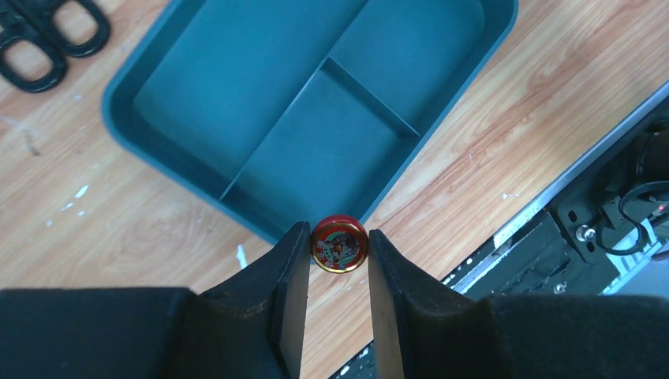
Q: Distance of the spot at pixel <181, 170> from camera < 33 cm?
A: Yes.
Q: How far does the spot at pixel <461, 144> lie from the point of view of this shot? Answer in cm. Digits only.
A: 24.8
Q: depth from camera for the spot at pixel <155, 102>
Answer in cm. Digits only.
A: 20.0
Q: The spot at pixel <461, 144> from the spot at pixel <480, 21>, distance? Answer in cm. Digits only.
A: 8.4
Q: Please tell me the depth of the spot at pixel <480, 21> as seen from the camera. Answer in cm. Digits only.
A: 23.2
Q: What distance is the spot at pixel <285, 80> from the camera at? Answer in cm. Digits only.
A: 21.3
